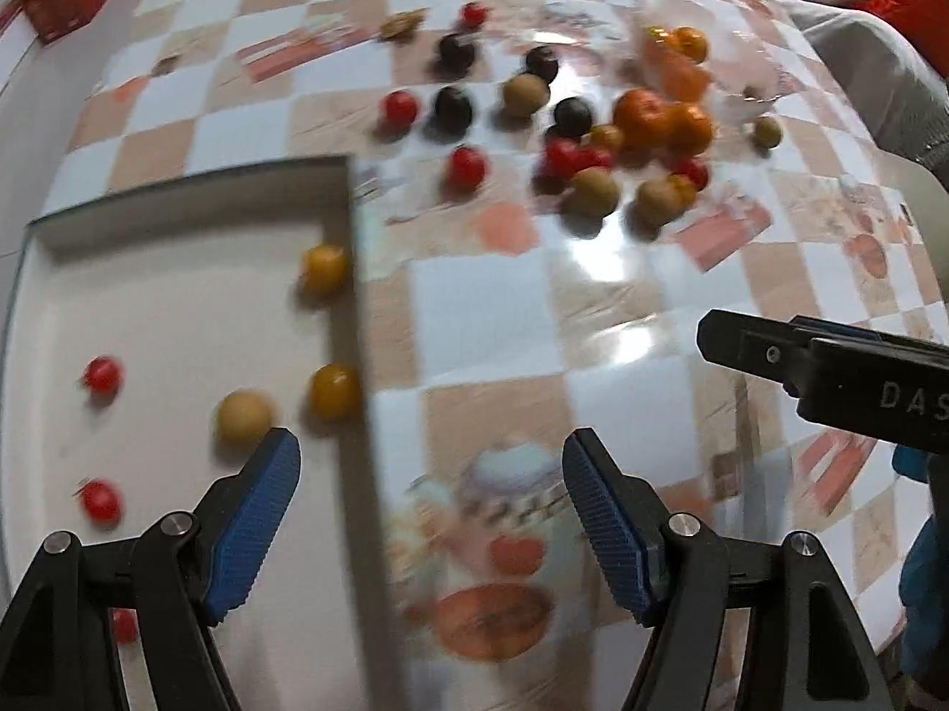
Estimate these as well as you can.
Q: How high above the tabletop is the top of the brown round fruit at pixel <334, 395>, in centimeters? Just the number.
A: 1.6
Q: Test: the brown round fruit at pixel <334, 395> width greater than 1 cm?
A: Yes.
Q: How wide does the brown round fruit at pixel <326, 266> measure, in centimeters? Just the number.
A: 2.0
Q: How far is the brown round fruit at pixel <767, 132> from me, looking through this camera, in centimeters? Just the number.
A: 23.9
